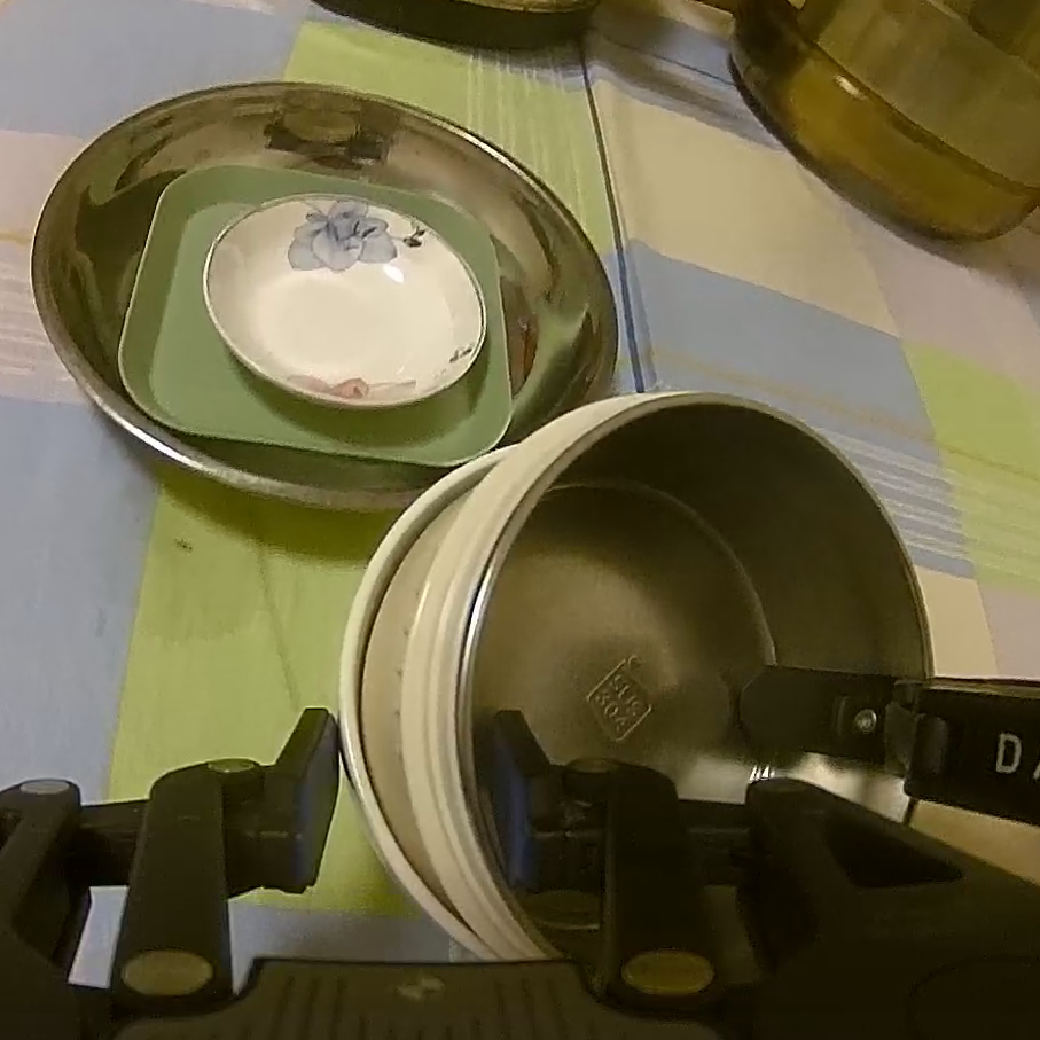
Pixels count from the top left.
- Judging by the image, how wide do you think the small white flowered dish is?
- 103 mm
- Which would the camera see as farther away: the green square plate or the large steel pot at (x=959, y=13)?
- the large steel pot
